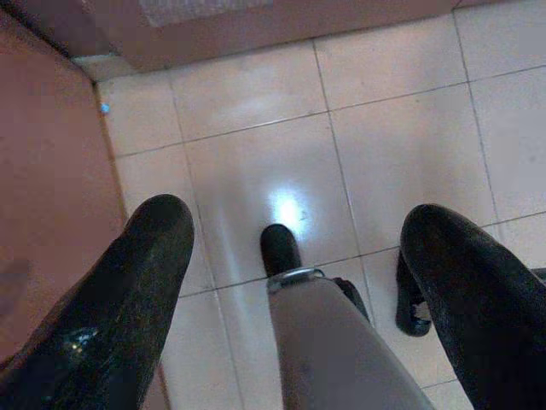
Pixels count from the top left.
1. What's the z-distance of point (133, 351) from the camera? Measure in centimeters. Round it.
I'd estimate 6 centimeters.
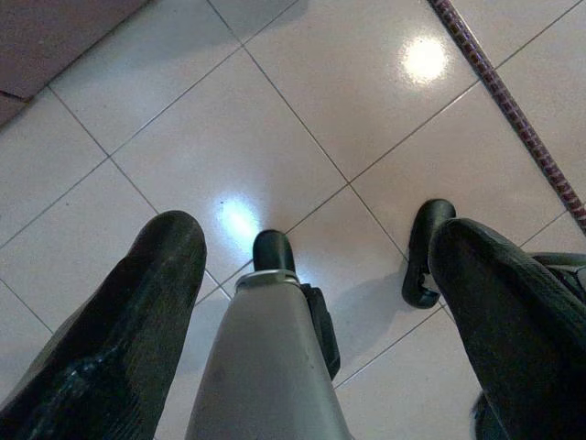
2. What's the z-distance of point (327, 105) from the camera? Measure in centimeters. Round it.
I'd estimate 63 centimeters.
